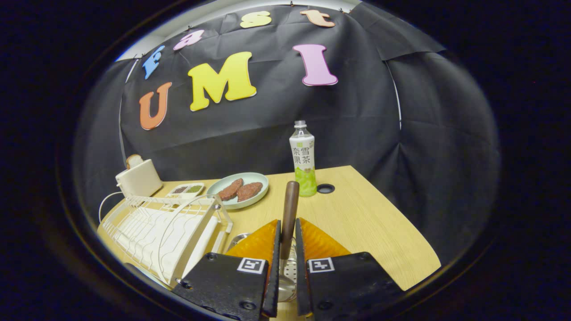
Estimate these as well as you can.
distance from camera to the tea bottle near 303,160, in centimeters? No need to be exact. 33 cm
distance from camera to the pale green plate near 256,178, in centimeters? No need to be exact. 50 cm
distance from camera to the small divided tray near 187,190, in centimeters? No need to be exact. 44 cm
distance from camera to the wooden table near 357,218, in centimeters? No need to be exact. 25 cm
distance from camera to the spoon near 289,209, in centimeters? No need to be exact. 13 cm
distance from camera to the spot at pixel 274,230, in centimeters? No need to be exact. 12 cm
